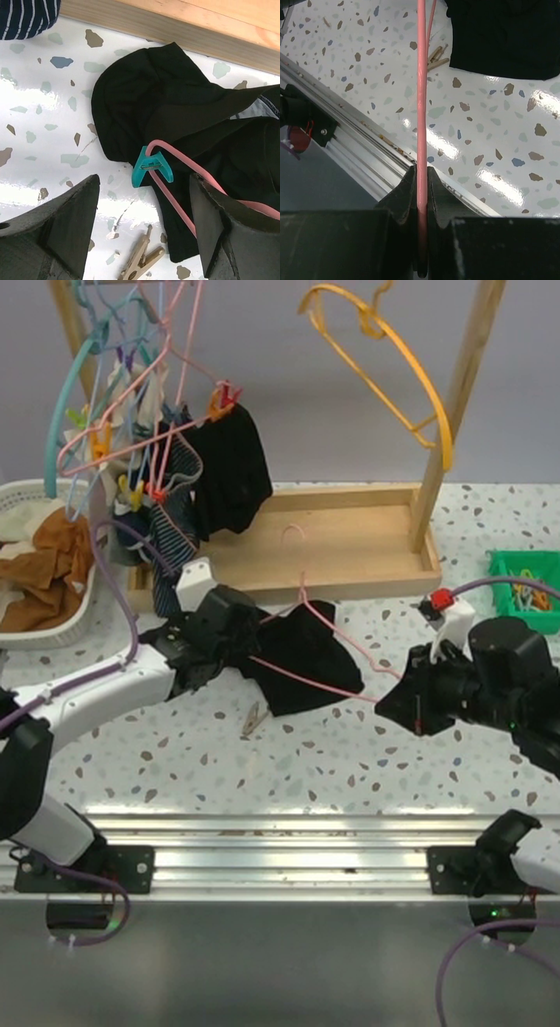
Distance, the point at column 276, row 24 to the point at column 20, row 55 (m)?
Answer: roughly 0.288 metres
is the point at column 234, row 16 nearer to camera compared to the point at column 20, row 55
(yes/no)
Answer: no
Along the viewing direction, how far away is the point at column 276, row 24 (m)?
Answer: roughly 0.266 metres
